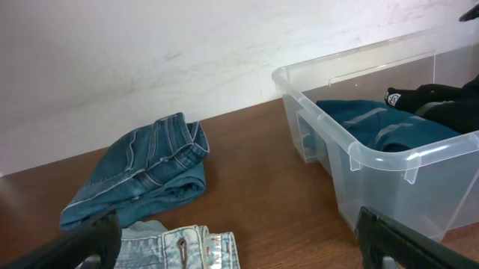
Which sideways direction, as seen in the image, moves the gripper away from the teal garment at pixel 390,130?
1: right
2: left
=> 2
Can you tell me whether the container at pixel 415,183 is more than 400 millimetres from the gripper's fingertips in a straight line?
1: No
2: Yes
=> 1
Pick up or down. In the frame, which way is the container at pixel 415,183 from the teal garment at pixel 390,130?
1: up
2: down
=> 2
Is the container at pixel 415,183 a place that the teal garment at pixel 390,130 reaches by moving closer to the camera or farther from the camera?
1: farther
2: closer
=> 2
